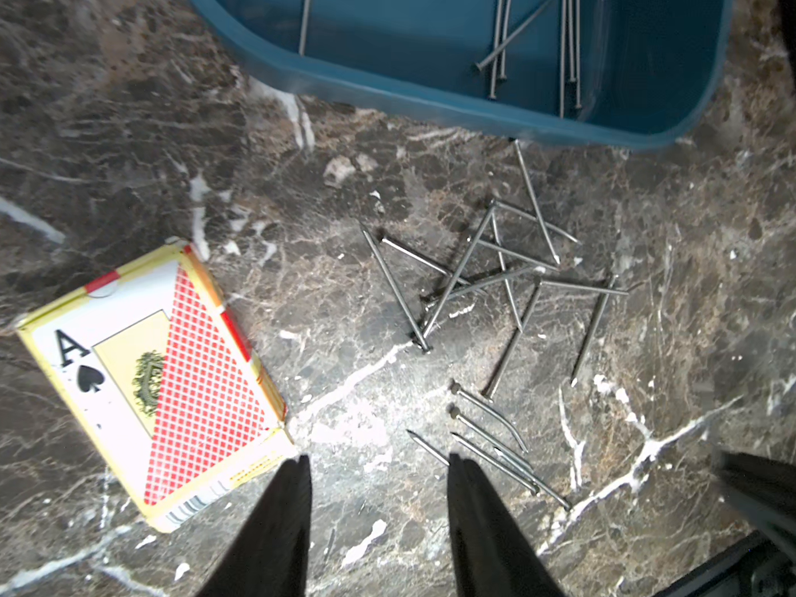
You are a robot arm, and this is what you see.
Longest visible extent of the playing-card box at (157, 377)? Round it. 4 in
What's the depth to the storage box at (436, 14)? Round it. 8 in
